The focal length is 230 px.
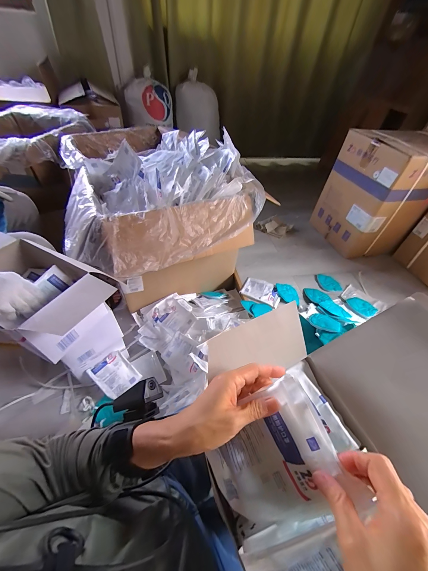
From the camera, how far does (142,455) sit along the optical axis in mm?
252

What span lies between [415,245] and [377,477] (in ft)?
4.55

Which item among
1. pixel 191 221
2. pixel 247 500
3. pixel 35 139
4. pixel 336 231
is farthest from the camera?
pixel 336 231

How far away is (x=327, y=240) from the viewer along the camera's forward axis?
1358 millimetres

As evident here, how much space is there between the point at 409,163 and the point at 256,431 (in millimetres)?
1183

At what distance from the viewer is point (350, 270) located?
1199mm

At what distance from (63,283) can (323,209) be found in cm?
136.2

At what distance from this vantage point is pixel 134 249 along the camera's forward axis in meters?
0.73

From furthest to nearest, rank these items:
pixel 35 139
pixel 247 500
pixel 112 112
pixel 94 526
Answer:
pixel 112 112 > pixel 35 139 > pixel 247 500 > pixel 94 526

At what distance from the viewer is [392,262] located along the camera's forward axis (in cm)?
128.5

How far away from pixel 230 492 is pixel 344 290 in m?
1.03

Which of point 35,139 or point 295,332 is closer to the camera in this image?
point 295,332

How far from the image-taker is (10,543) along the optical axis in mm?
174

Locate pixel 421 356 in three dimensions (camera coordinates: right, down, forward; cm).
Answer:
(29.9, 10.2, 33.2)

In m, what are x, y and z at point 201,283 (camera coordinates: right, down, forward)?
(-0.060, -0.008, 1.104)

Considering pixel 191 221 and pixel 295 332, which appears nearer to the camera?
pixel 295 332

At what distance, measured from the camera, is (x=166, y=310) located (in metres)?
1.00

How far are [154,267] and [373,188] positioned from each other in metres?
1.06

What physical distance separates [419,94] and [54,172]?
93.41 inches

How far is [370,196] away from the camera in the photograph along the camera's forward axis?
42.71 inches

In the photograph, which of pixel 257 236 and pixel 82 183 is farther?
pixel 257 236

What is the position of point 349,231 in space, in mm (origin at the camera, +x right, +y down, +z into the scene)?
(718, -284, 1223)

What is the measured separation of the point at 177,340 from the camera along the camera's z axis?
0.90 metres
